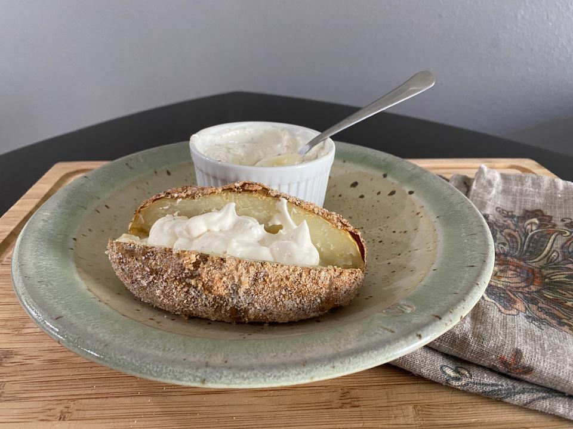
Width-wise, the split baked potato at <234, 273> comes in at 66mm.
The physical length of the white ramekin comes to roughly 80mm.
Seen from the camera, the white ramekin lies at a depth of 415mm.
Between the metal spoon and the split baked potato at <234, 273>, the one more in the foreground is the split baked potato.
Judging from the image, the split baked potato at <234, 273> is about 120mm long.
